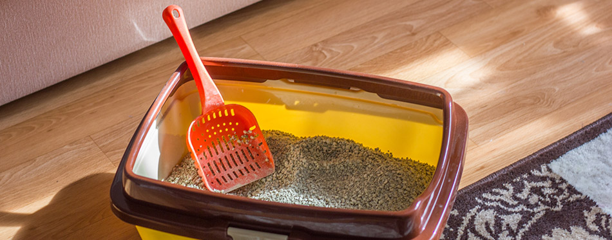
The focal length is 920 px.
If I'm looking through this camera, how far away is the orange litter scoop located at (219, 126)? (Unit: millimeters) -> It's 1207 millimeters away.
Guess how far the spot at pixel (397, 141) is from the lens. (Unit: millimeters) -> 1198 millimeters.
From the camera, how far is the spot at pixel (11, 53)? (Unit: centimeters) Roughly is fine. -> The spot at pixel (11, 53) sits about 132 centimeters away.
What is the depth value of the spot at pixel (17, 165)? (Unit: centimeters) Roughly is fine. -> Its depth is about 131 centimeters.
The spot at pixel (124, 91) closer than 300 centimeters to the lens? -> yes
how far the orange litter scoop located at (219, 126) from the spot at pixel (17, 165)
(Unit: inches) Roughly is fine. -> Close to 13 inches.
